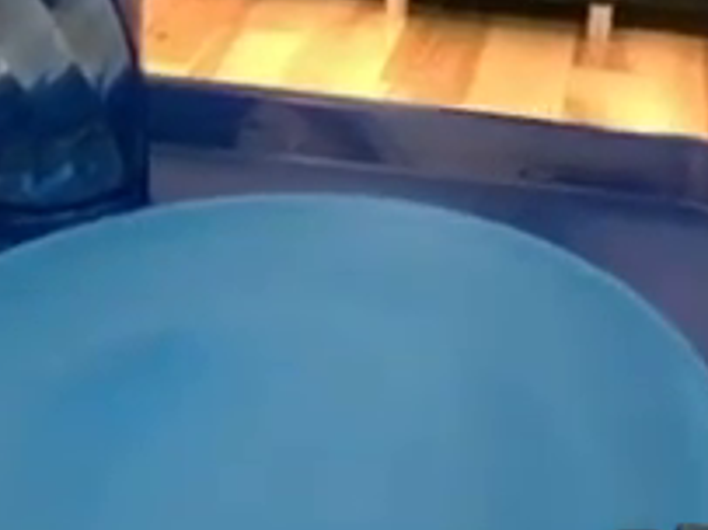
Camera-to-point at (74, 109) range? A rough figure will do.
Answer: 42 centimetres
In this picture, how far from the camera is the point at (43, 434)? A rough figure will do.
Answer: 34 centimetres
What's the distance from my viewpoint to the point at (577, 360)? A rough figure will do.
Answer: 34 centimetres
